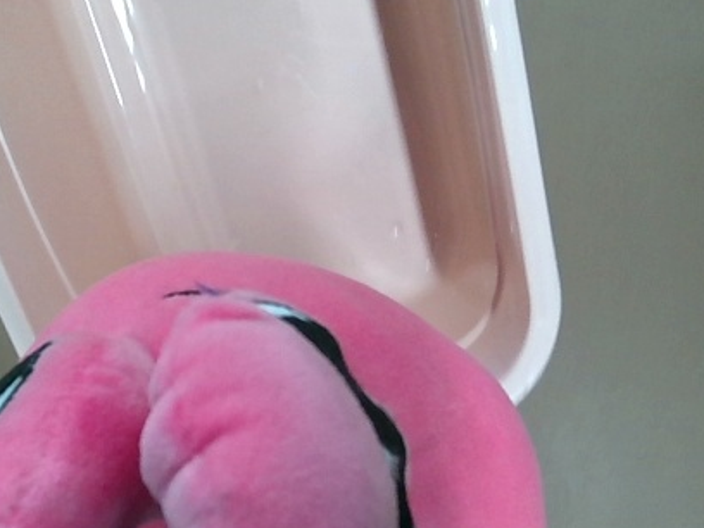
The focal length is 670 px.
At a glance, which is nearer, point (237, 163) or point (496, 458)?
point (496, 458)

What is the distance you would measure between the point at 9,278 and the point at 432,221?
226 millimetres

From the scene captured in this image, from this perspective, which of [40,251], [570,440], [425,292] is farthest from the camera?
[570,440]

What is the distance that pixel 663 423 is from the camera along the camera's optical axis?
0.454 meters

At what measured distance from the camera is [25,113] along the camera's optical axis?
0.321 meters

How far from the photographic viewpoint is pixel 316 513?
0.093m

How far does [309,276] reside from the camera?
0.169 meters

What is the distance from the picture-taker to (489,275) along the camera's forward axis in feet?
1.180

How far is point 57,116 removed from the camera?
345mm

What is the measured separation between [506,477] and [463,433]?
0.016 m

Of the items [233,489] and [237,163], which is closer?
[233,489]

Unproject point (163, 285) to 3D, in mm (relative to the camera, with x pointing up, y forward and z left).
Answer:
(-5, 148, 43)

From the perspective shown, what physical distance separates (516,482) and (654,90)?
0.954 ft

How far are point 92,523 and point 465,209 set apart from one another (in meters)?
0.302

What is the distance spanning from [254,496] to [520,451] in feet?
0.334

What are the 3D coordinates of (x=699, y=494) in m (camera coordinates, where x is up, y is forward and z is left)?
(-0.157, 0.469, -0.235)

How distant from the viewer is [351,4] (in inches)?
14.38

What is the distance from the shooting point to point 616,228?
414 millimetres

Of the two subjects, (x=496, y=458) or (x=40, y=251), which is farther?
(x=40, y=251)

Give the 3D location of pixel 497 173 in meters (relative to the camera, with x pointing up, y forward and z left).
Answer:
(0.036, 0.276, -0.057)

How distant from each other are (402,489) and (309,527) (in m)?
0.026

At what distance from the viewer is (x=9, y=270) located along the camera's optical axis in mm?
272

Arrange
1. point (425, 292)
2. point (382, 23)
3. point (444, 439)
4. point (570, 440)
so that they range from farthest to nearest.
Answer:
point (570, 440) > point (425, 292) > point (382, 23) > point (444, 439)
